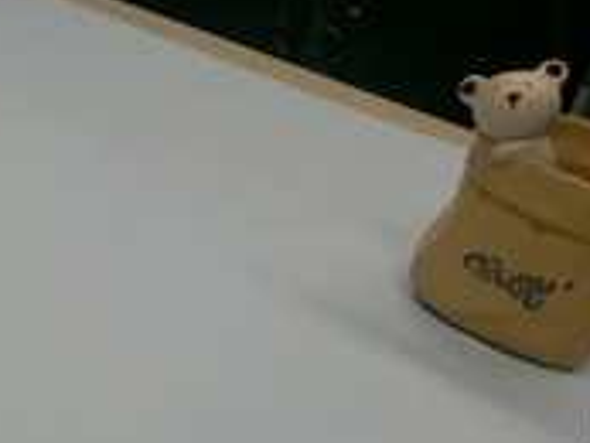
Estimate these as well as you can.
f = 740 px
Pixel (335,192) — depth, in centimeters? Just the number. 40.2
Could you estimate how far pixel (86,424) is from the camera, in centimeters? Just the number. 22.4
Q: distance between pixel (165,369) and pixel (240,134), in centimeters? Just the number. 21.8
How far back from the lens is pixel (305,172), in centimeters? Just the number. 41.8
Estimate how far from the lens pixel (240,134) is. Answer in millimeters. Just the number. 445
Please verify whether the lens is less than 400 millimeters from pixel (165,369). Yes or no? yes
